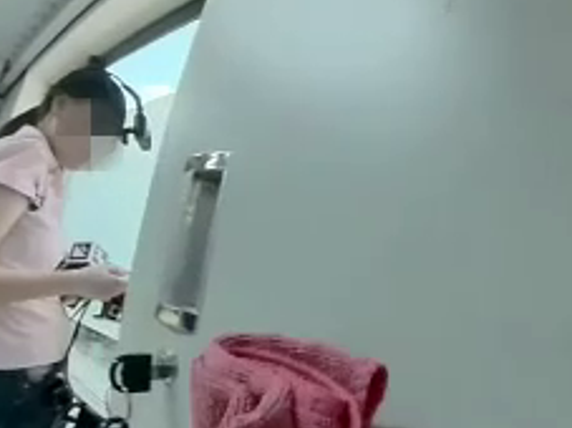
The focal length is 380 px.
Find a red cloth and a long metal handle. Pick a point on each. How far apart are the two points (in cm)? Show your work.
Red cloth: at (278, 404), depth ≈ 9.5 cm
Long metal handle: at (205, 167), depth ≈ 21.9 cm
Gap in the image plane ≈ 11.2 cm
Depth gap = 21.9 − 9.5 = 12.4 cm
Total distance = √(gap in the image plane² + depth gap²) = √(11.2² + 12.4²) = 16.7 cm
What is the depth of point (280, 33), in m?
0.20
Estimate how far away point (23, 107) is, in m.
2.16
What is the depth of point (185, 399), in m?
0.20
